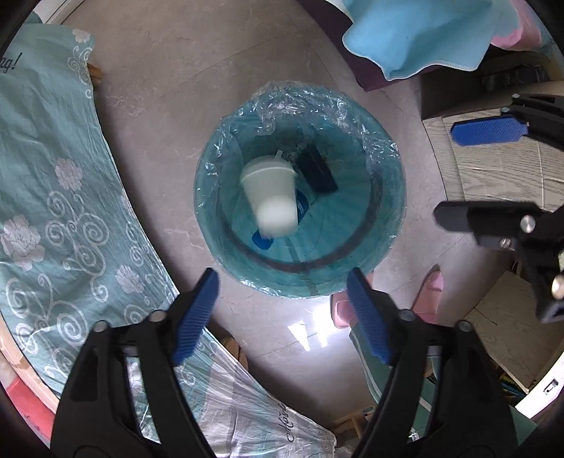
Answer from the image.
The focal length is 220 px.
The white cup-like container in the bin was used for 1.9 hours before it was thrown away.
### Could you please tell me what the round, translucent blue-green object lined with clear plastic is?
A trash bin

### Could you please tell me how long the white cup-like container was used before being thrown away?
1.9 hours

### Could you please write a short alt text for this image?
A robot gripper hovers above a lined bin on a tiled floor, beside a table with a patterned cloth.

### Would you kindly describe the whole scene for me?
The camera looks down past black gripper fingers with blue pads at a round blue-green bin standing on a greyish tiled floor. The bin has a clear plastic liner and holds a white cup-like container and a few dark and blue items. A teal tablecloth with white floral swirls covers a surface on the left, and someone's pink footwear can be seen near the bin.

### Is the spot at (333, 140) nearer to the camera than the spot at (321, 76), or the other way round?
spot at (333, 140)

